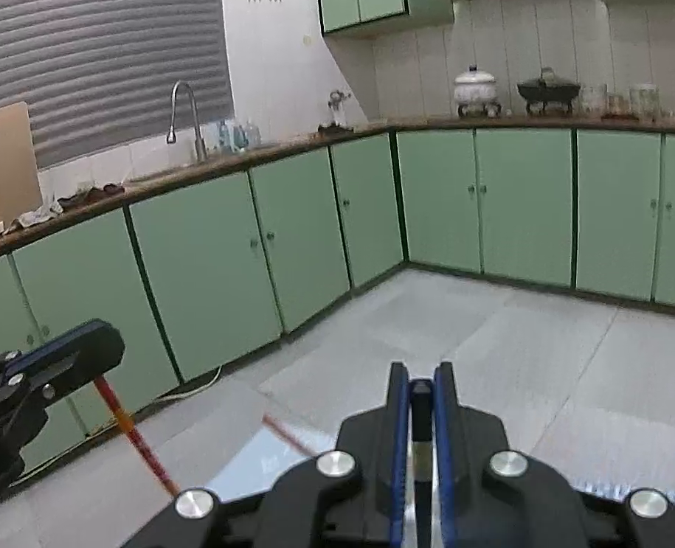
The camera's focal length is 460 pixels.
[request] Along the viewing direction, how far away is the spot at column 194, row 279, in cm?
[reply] Around 160.7 cm.
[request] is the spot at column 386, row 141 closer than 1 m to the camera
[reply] no
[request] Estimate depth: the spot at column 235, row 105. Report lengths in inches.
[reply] It's roughly 86.1 in from the lens.
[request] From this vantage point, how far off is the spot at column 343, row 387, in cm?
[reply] 157.3 cm or so.
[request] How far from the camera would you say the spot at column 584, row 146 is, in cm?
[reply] It's roughly 153.0 cm from the lens.
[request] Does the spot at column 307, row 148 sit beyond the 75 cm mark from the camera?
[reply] yes
